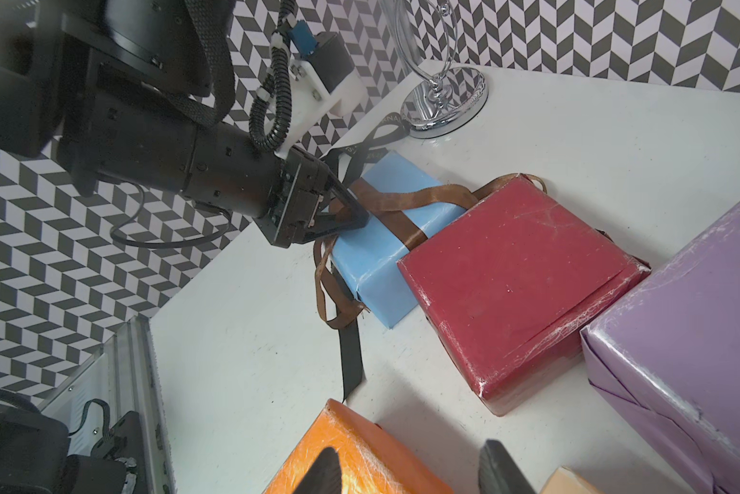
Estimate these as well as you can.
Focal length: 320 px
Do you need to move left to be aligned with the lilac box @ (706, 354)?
no
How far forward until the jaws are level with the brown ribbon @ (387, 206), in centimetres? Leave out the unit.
26.7
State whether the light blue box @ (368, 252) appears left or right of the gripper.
left
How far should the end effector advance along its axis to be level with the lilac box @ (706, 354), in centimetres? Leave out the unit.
7.3
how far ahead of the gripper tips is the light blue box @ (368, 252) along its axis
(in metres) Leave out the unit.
0.227
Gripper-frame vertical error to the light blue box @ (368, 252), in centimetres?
3.3 down
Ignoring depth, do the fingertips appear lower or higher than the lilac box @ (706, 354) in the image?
lower
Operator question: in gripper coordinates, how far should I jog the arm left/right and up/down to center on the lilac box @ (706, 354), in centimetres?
16.3 right / 2.1 down
